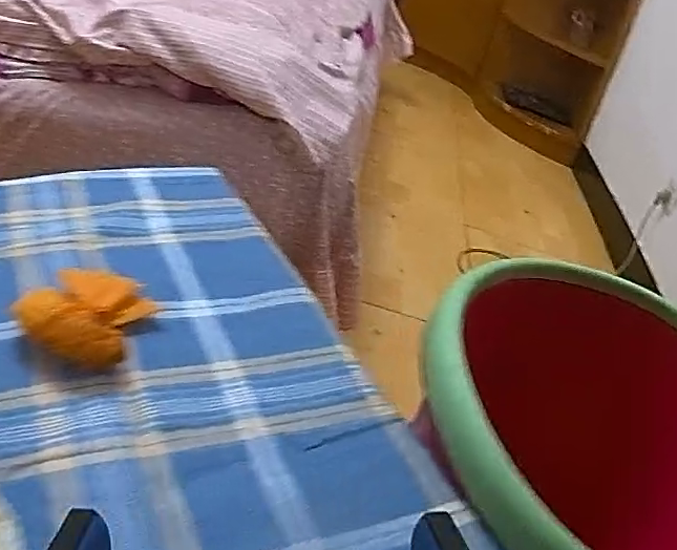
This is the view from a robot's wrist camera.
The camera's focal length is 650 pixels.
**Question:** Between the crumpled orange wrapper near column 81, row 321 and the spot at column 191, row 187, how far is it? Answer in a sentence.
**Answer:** It comes to 0.187 meters.

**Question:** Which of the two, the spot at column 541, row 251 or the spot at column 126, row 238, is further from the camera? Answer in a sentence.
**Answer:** It's the spot at column 541, row 251.

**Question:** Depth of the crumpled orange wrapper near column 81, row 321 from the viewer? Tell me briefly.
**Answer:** 0.271 meters from the camera.

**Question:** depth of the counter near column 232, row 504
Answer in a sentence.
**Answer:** It's 0.241 meters away.

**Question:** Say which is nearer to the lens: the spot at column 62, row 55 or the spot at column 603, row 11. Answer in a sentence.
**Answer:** That would be the spot at column 62, row 55.

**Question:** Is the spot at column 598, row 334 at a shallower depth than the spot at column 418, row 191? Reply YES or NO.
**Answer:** YES

